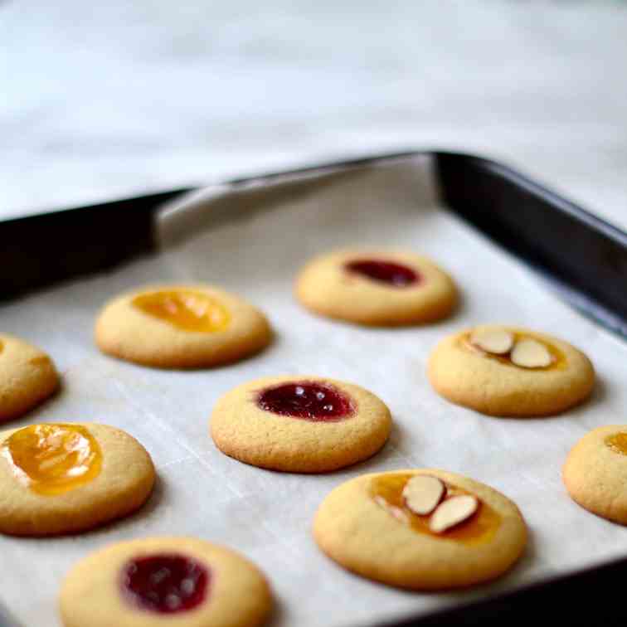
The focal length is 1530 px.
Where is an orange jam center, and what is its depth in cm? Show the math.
Pixel: (420, 524)
Edge pixels: (370, 488), (494, 532)
Size in the image = sqrt((494 - 370)^2 + (532 - 488)^2) = 132 px
Actual size ≈ 3.2 cm
Distance from the camera = focal length * actual size / size in the image = 1530 * 3.2 / 132 = 37.1 cm
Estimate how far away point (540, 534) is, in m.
0.38
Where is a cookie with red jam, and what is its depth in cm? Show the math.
Pixel: (299, 423)
Edge pixels: (210, 423), (391, 425)
Size in the image = sqrt((391 - 210)^2 + (425 - 423)^2) = 181 px
Actual size ≈ 4.9 cm
Distance from the camera = focal length * actual size / size in the image = 1530 * 4.9 / 181 = 41.4 cm
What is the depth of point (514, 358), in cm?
44.8
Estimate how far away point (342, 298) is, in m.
0.49
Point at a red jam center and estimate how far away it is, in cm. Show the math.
Pixel: (306, 401)
Edge pixels: (259, 397), (352, 405)
Size in the image = sqrt((352 - 259)^2 + (405 - 397)^2) = 93 px
Actual size ≈ 2.6 cm
Distance from the camera = focal length * actual size / size in the image = 1530 * 2.6 / 93 = 42.8 cm
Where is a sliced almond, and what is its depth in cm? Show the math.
Pixel: (453, 512)
Edge pixels: (429, 527), (476, 498)
Size in the image = sqrt((476 - 429)^2 + (527 - 498)^2) = 55 px
Actual size ≈ 1.4 cm
Distance from the camera = focal length * actual size / size in the image = 1530 * 1.4 / 55 = 38.9 cm
